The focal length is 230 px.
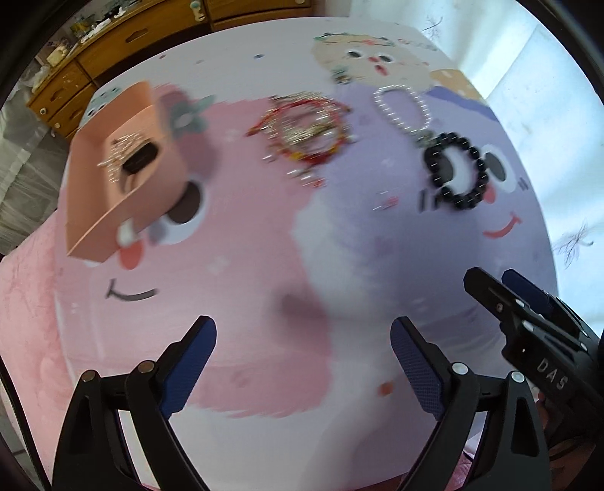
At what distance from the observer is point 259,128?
0.196m

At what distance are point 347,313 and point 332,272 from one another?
33 millimetres

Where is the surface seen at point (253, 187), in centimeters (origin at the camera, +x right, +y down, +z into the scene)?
(-3.9, -5.7, 18.5)

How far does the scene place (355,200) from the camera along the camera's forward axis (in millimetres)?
184

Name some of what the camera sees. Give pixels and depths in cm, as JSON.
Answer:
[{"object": "pink tray", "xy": [113, 178], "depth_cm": 18.8}]

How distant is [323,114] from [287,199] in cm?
8.7

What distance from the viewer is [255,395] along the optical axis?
0.520 feet

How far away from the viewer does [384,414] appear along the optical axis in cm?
15.5

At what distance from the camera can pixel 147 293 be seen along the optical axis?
171 millimetres

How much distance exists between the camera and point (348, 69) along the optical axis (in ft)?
0.703

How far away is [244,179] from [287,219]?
0.174 ft

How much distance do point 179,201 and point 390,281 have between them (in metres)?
0.192

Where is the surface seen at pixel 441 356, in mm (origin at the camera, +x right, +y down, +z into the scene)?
(55, 39, 72)

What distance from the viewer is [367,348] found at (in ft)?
0.541

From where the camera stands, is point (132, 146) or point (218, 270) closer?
point (218, 270)

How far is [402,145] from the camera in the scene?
194 mm

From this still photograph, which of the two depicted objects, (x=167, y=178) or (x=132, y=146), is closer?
(x=167, y=178)
